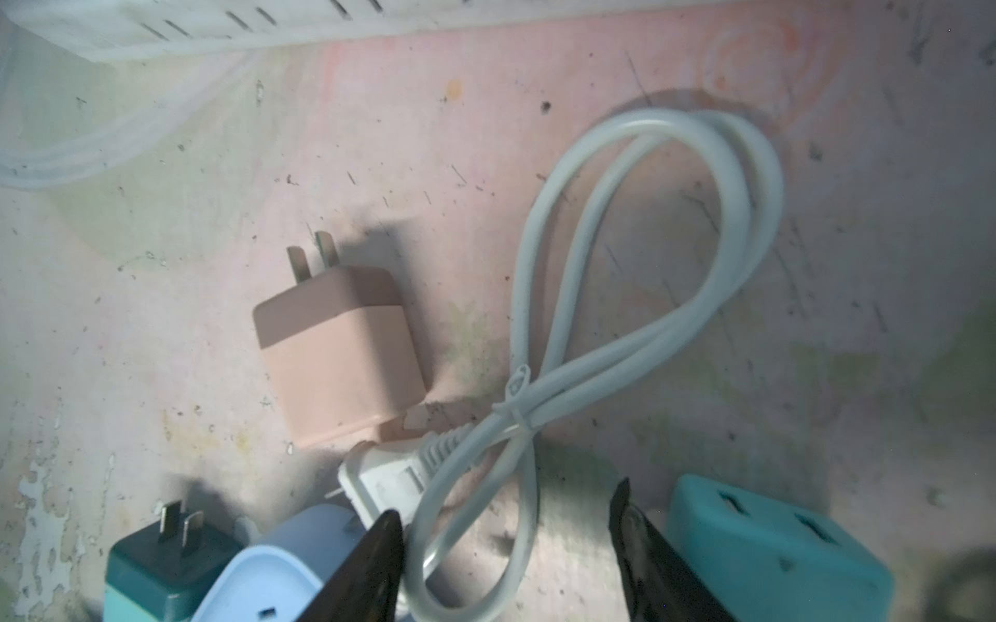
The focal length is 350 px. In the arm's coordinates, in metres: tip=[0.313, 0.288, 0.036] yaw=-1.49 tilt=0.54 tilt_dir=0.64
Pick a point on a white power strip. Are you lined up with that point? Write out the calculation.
White power strip: at (101, 29)
Where the gripper would land: (522, 491)
Gap right in the image ≈ -0.171 m
Gap up in the image ≈ 0.160 m
Image right, in the arm's axes = (cos(yaw), sin(yaw)) = (cos(-1.49), sin(-1.49)) = (0.081, -0.997)
Image up, in the arm's axes = (-sin(yaw), cos(yaw)) = (0.997, 0.081)
Move = gap right × image right + gap up × image up = -0.171 × (0.081, -0.997) + 0.160 × (0.997, 0.081) = (0.146, 0.183) m
Goal = tip + move = (0.313, 0.288) + (0.146, 0.183) = (0.459, 0.471) m
Length of the move = √(0.146² + 0.183²) = 0.234 m
Lined up (within 0.02 m)? 0.234 ≥ 0.02, so no
